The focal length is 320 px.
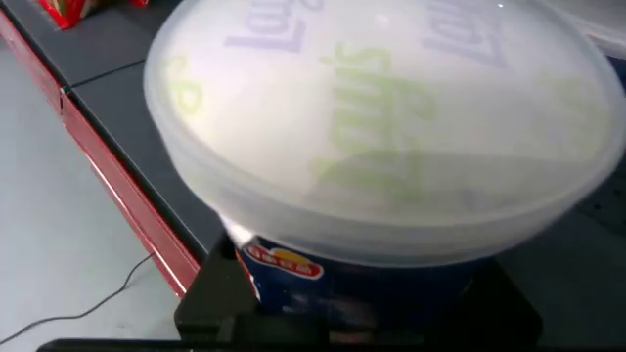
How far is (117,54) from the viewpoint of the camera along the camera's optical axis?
18.43 inches

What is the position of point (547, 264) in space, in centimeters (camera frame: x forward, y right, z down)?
(27.8, 20.0, 7.5)

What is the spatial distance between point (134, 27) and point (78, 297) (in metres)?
0.957

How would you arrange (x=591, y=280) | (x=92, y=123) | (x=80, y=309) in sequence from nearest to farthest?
(x=591, y=280)
(x=92, y=123)
(x=80, y=309)

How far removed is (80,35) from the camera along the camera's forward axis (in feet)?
1.632

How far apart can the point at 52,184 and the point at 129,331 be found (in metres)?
0.699

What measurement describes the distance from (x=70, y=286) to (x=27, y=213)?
0.377m

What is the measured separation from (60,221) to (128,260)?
13.03 inches

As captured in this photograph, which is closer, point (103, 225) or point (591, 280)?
point (591, 280)

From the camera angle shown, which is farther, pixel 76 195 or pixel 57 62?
pixel 76 195

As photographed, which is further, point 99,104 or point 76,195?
point 76,195

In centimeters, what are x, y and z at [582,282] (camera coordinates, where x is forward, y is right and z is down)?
(27.1, 22.4, 8.8)

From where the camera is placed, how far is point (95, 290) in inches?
42.12

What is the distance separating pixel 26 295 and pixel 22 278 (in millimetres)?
69

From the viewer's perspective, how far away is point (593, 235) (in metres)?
0.302

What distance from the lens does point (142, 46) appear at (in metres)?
0.485

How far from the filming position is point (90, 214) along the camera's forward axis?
1.218 m

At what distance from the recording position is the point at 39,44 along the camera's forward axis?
0.473 m

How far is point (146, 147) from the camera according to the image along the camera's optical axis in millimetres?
347

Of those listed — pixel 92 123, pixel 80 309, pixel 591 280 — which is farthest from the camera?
pixel 80 309

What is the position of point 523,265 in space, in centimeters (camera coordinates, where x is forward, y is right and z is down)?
(27.5, 17.9, 7.5)

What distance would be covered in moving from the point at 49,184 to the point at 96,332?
64.4 cm

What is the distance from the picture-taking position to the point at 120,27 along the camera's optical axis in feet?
1.705
